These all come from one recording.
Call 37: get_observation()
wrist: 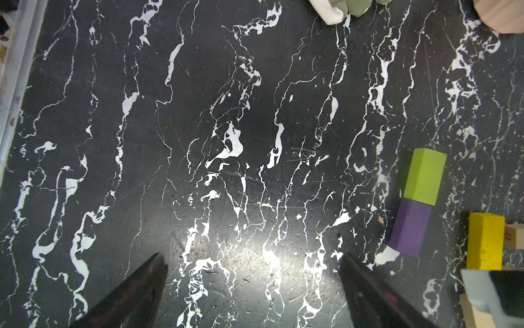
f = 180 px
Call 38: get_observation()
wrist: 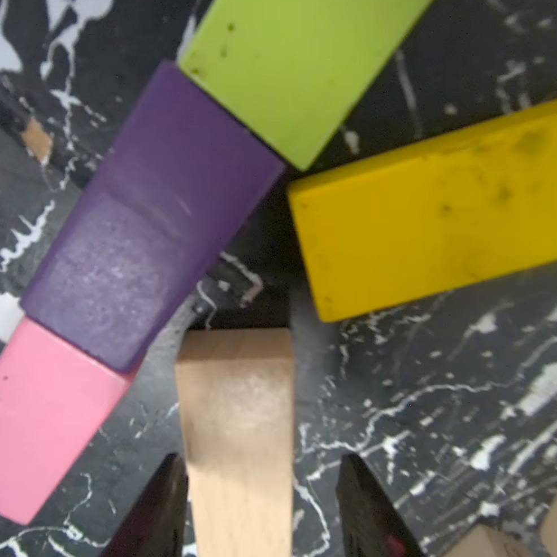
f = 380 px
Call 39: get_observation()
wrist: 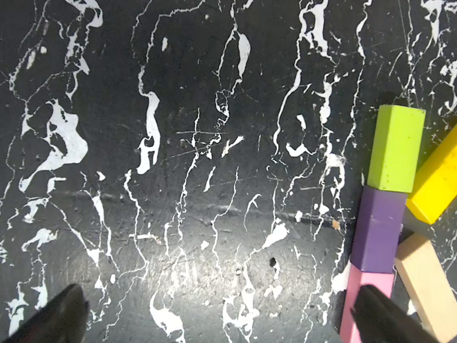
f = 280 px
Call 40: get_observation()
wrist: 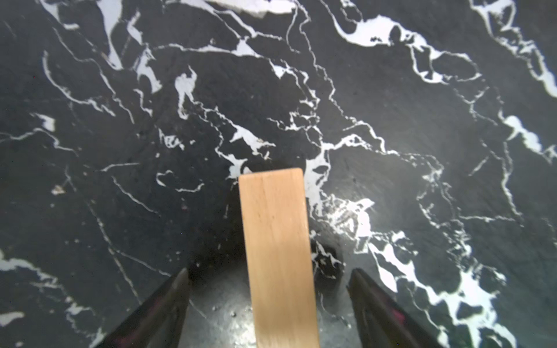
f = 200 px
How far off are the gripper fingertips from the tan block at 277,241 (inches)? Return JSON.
{"result_in": 1.0}
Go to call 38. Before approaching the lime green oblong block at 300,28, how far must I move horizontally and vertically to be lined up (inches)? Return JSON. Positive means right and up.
{"right_in": 0.2, "up_in": 3.6}
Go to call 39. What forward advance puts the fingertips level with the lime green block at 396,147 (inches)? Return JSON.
{"result_in": 4.8}
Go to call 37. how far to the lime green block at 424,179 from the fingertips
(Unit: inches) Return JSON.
{"result_in": 9.3}
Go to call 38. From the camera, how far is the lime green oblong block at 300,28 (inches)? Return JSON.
{"result_in": 2.6}
